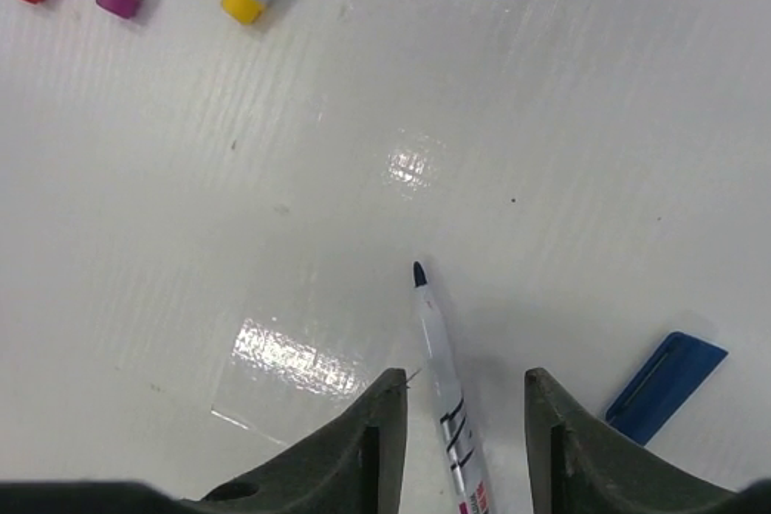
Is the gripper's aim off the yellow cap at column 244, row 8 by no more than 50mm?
No

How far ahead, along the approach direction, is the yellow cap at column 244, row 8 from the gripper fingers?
~0.082m

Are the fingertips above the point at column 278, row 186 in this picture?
No

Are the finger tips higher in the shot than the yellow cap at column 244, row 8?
No

